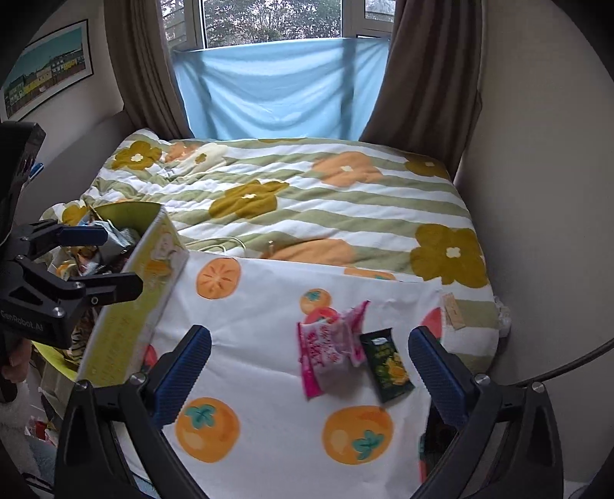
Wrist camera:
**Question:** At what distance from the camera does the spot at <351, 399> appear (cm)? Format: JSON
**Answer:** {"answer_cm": 25.8}

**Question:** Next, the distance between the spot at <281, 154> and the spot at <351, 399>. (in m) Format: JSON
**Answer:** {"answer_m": 1.029}

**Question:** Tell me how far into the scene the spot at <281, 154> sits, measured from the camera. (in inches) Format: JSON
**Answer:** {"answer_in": 40.0}

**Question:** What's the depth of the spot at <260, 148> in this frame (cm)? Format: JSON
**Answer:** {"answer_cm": 105.8}

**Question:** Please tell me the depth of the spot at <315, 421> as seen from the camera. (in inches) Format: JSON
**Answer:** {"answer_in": 9.5}

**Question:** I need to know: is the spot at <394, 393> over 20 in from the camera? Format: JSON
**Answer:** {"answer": false}

